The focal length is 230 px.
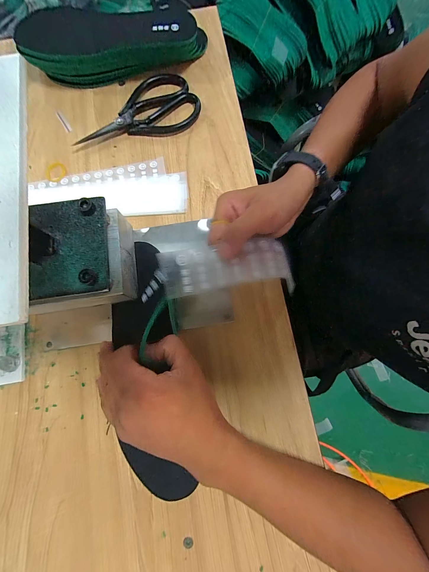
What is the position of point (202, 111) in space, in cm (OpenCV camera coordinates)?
(-1.8, -26.3, 34.7)

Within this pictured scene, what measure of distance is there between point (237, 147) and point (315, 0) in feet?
1.931

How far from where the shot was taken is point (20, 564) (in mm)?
240

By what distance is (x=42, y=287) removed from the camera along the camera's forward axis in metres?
0.165

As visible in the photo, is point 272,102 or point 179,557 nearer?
point 179,557

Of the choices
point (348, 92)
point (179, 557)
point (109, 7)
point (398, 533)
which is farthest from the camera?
point (109, 7)

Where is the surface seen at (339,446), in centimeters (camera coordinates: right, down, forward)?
(54.4, 69.7, 99.9)

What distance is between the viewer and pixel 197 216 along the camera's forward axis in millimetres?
316

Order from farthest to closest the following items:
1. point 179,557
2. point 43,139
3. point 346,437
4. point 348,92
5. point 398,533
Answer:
point 346,437
point 43,139
point 348,92
point 179,557
point 398,533

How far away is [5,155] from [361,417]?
4.498 ft

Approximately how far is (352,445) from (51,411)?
1.213m

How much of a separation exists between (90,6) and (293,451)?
91.56 inches

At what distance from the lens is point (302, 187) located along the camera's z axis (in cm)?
23.7

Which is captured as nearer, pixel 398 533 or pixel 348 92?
pixel 398 533

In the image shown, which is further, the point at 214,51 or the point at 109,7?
the point at 109,7

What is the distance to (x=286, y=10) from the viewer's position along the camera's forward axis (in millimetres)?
570

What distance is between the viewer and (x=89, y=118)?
1.176 ft

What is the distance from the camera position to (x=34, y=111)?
0.366 meters

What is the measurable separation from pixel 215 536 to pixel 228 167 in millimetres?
452

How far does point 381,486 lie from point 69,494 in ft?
4.170

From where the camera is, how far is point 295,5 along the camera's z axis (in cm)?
56.6

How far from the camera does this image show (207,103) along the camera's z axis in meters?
0.352

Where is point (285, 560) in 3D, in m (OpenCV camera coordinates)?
(0.076, 0.293, 0.245)
